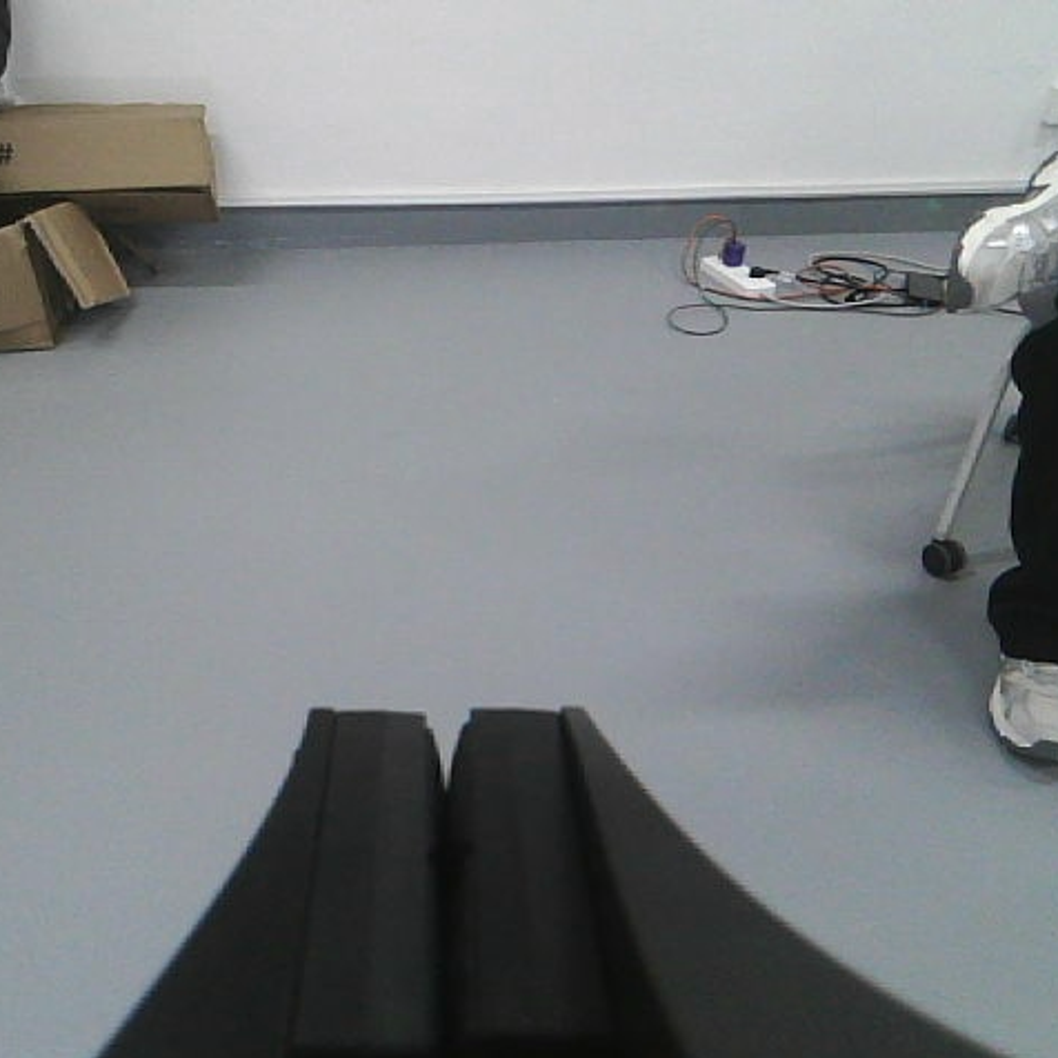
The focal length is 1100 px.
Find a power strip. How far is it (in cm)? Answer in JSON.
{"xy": [721, 278], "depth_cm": 263.4}
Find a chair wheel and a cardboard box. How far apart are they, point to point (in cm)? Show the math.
Chair wheel: at (943, 556), depth ≈ 167.0 cm
Cardboard box: at (132, 161), depth ≈ 237.5 cm
Offset across the image ≈ 163.2 cm
Depth offset = 237.5 - 167.0 = 70.5 cm
Straight-line distance = sqrt(offset across the image^2 + depth offset^2) = sqrt(163.2^2 + 70.5^2) = 177.8 cm
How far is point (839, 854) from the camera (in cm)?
124.6
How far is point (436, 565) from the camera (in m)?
1.693
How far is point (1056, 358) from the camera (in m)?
1.284
